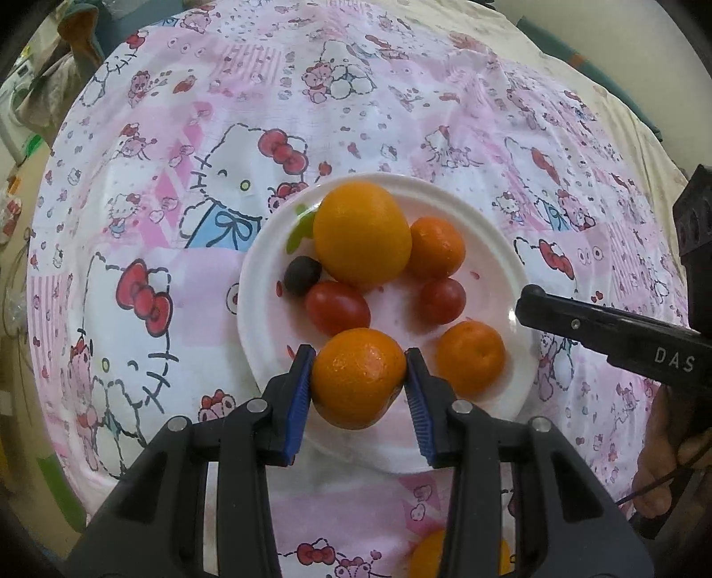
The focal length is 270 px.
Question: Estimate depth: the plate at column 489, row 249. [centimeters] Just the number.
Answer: 19.8

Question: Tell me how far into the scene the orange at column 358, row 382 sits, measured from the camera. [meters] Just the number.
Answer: 0.094

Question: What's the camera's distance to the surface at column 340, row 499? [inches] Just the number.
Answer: 4.9

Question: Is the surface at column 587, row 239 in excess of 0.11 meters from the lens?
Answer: Yes.

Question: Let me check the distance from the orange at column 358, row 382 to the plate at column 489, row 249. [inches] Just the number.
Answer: 6.3

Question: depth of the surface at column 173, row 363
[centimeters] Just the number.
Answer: 12.3

